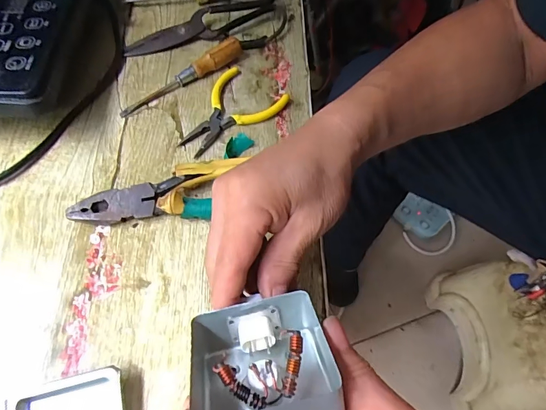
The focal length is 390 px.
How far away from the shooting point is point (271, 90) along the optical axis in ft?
1.425

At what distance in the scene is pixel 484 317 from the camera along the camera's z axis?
63.8cm

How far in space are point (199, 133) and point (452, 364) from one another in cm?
66.0

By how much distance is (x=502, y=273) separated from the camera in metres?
0.619

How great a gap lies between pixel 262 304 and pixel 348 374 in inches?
2.53

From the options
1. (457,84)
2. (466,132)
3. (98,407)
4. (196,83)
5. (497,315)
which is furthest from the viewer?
(497,315)

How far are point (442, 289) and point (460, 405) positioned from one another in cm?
20.2

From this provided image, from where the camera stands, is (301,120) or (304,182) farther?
(301,120)

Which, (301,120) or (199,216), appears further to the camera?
(301,120)

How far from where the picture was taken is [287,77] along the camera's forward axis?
447mm

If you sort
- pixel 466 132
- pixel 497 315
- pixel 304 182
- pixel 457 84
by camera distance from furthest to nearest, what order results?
1. pixel 497 315
2. pixel 466 132
3. pixel 457 84
4. pixel 304 182

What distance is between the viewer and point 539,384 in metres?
0.546

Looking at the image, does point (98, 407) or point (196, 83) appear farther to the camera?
point (196, 83)

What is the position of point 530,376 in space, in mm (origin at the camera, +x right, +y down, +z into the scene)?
(365, 242, 555)

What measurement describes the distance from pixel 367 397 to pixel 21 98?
0.346 m

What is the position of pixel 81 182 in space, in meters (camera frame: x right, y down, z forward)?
(-0.176, -0.020, 0.358)

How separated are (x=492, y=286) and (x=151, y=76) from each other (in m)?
0.595

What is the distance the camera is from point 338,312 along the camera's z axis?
0.775 m

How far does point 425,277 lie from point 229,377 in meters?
0.740

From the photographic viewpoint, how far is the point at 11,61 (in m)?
0.344

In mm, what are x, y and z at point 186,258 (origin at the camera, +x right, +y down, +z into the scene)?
(-72, 44, 327)

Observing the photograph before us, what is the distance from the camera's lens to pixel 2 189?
1.148 ft

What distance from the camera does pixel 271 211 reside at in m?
0.228
